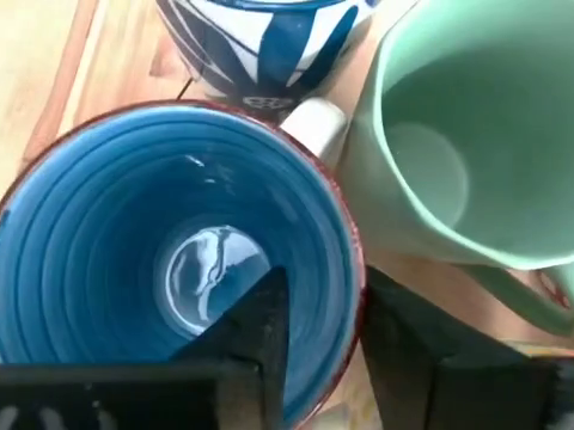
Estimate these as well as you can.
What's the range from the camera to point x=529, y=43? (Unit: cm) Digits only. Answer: 12.7
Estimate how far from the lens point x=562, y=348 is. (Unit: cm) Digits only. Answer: 19.4
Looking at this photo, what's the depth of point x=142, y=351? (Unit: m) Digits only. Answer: 0.128
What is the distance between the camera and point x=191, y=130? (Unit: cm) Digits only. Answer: 10.2
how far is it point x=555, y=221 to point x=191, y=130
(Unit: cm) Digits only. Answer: 11.7
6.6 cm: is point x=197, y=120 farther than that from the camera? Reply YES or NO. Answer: YES
